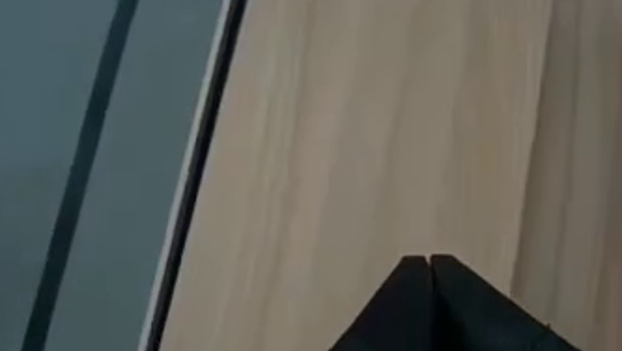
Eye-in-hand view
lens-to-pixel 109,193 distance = 152.6 cm
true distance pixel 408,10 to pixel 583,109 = 11.6 cm
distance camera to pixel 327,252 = 33.0 cm
